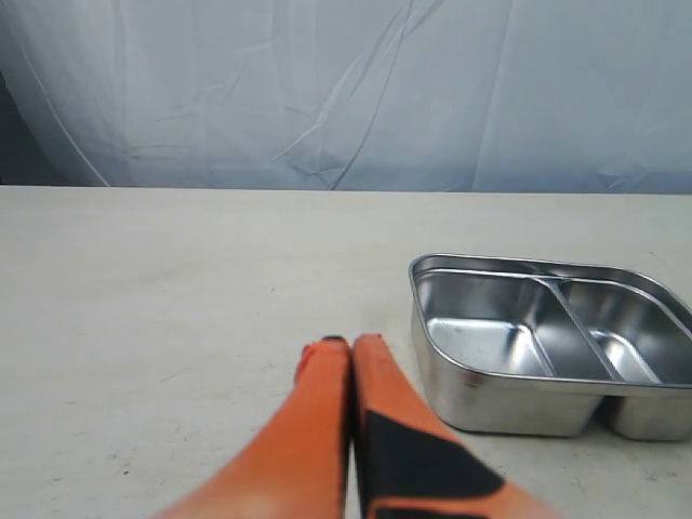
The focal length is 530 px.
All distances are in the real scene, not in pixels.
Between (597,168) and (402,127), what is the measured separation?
33.3cm

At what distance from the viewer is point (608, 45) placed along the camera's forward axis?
29.35 inches

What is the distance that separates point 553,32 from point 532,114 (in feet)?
0.37

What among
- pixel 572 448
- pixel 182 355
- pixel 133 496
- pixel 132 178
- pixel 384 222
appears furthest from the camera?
pixel 132 178

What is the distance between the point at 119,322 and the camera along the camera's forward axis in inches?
17.07

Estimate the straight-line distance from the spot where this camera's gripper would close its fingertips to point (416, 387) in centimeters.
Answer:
29.6

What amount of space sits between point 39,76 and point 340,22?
0.38 metres

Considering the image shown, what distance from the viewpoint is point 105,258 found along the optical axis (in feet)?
1.69

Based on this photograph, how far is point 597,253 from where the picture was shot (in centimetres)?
63.2

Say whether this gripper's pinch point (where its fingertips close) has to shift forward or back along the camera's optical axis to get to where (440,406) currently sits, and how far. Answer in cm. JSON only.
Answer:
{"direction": "forward", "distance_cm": 23.6}

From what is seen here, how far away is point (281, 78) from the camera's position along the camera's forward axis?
2.283 ft

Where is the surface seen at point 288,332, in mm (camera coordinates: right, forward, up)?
(-47, 441, -81)

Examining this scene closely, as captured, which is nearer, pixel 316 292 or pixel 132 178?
pixel 316 292

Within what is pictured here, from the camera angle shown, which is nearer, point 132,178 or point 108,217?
point 108,217

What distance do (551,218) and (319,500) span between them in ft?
2.33

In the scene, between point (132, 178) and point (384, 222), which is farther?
point (132, 178)

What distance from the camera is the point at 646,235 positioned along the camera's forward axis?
0.69 m

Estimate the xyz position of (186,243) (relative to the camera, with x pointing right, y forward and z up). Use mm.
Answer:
(-165, 555, -9)

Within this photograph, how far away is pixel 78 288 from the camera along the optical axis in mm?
470

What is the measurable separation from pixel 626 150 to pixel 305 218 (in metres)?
0.54

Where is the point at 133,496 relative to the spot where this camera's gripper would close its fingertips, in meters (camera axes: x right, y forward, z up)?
(-0.120, 0.182, -0.115)

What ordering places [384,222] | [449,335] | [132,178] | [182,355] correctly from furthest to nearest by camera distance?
[132,178]
[384,222]
[449,335]
[182,355]

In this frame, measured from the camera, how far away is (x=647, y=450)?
1.200 feet

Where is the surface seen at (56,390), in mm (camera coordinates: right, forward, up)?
(-195, 364, -105)

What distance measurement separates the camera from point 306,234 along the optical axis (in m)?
0.60

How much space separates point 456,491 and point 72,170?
0.78m

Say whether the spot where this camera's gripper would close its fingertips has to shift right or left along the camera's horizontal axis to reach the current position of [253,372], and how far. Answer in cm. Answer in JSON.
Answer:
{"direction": "left", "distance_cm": 7.0}
